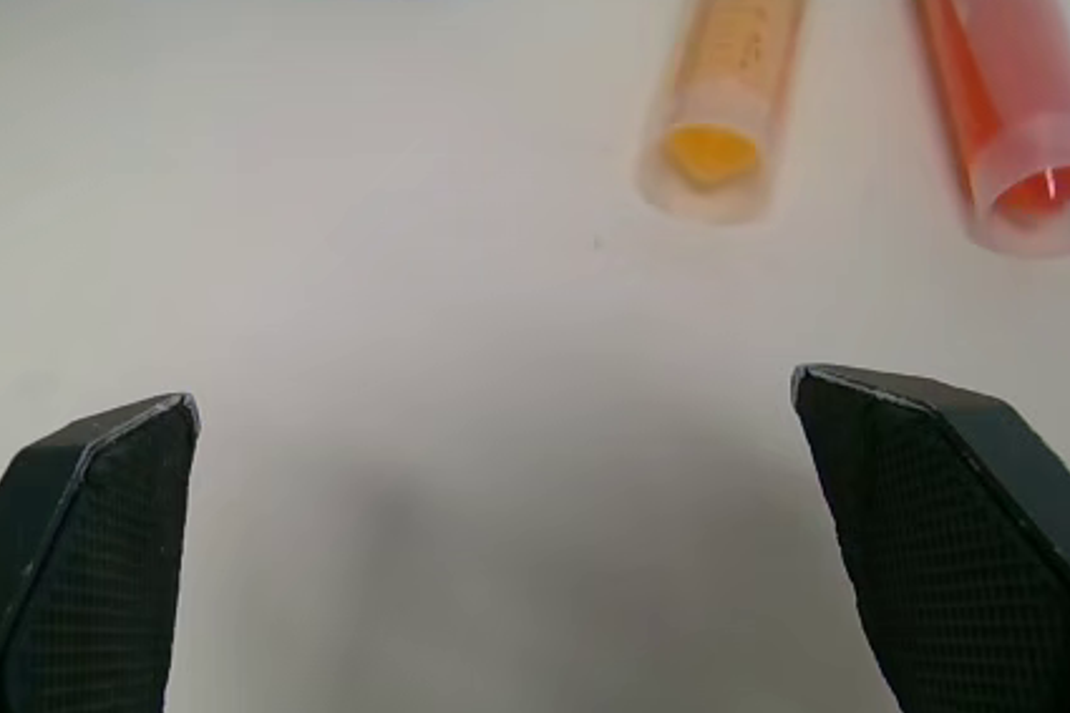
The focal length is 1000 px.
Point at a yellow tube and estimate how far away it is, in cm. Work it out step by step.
Location: (736, 39)
Edges: (691, 18), (798, 45)
Span in the image = √((798 − 691)² + (45 − 18)²) = 110 px
Physical span ≈ 2.5 cm
Depth = focal length × physical span / span in the image = 1000 × 2.5 / 110 = 22.7 cm
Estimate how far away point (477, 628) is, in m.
0.158
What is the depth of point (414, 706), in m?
0.151
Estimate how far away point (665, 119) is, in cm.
22.5
